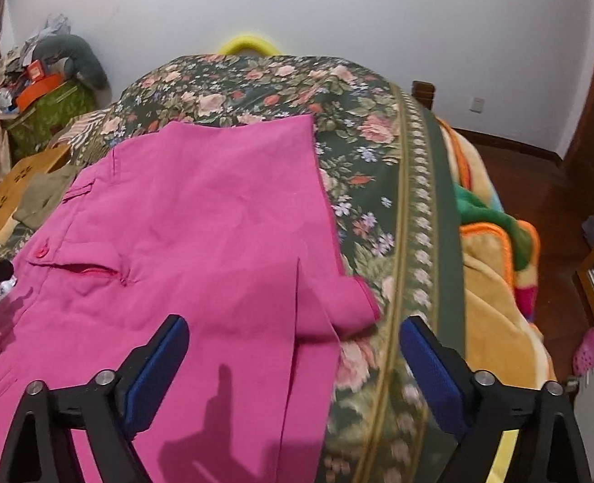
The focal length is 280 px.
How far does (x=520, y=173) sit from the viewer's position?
124.8cm

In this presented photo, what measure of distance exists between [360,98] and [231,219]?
0.932 ft

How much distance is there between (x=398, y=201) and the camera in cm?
25.1

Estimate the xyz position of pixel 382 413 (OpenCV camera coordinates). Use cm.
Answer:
(5.1, 10.1, 13.8)

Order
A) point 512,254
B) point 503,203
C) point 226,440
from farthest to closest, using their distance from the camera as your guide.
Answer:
point 503,203, point 512,254, point 226,440

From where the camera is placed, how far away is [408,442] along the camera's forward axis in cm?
12.4

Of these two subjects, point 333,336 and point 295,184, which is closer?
point 333,336

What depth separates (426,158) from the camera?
286 millimetres

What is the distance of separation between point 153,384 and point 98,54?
6.017 ft

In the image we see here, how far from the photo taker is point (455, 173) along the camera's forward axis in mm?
280

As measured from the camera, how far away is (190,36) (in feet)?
3.437

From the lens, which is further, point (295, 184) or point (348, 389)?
point (295, 184)

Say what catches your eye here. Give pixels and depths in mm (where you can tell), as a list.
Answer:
- pink pants [191,234]: 223 mm
- cluttered green box [42,107]

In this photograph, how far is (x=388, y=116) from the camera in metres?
0.342

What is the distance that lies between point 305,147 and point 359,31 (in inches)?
47.58

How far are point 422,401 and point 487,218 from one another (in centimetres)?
19.1

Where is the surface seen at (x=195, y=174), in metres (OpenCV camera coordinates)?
(-0.100, -0.066, 0.256)

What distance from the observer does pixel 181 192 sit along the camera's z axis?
0.248 metres
